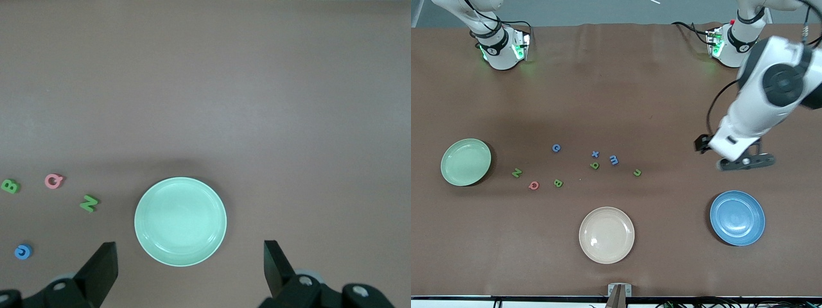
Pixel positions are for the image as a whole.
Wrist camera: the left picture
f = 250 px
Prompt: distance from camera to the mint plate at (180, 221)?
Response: The camera is 55.4 centimetres from the mint plate at (180, 221).

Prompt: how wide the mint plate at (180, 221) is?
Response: I'd put it at 19.8 centimetres.

